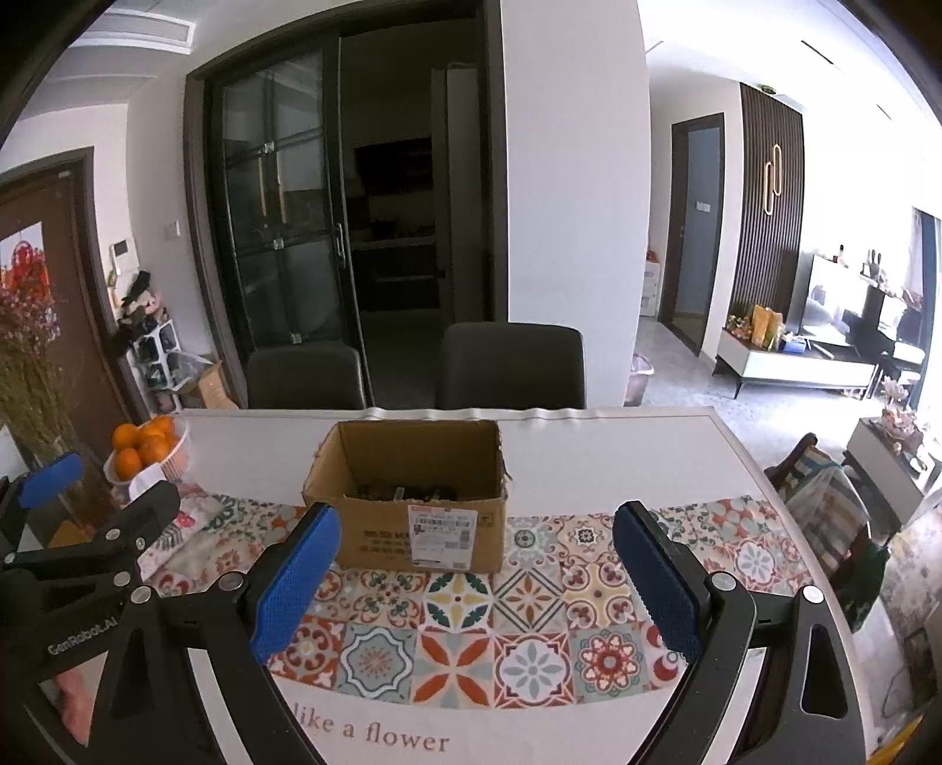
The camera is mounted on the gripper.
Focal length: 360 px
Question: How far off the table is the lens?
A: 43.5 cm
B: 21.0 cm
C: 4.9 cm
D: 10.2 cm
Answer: A

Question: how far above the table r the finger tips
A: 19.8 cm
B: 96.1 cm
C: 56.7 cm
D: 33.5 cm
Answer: D

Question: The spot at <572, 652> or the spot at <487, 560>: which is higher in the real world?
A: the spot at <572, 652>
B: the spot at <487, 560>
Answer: B

